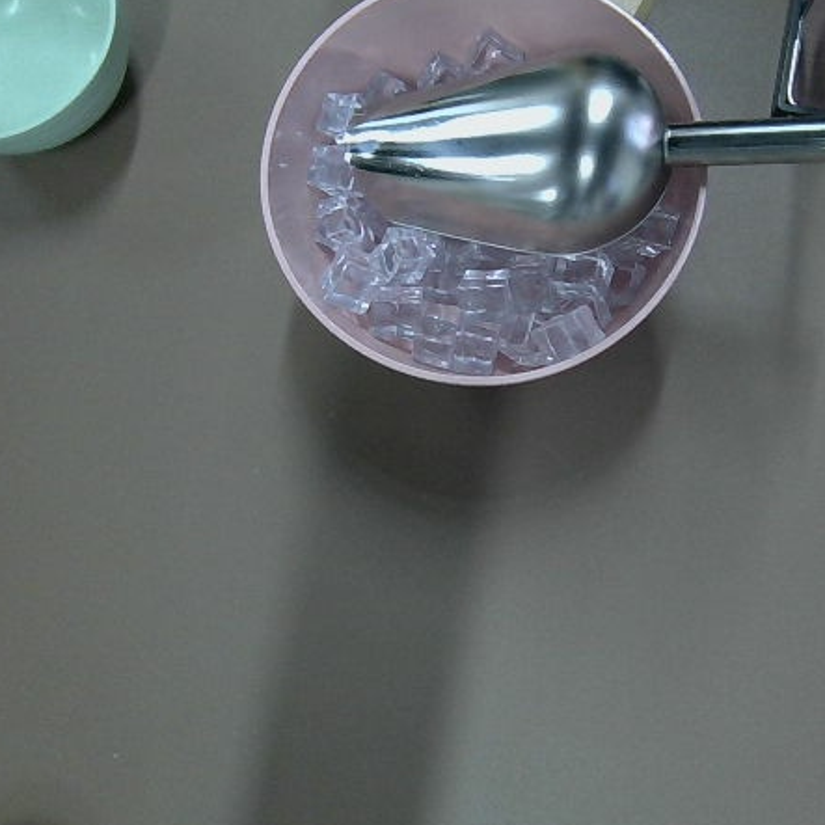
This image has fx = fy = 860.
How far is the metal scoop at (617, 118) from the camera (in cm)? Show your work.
True size ≈ 7.0 cm
Opposite edges: (602, 56), (642, 217)
Size in the image = √((642 - 602)² + (217 - 56)²) = 166 px
Depth = focal length · true size / size in the image = 860 · 7.0 / 166 = 36.3 cm
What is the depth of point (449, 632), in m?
0.436
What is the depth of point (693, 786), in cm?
41.9
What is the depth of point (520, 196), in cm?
37.1
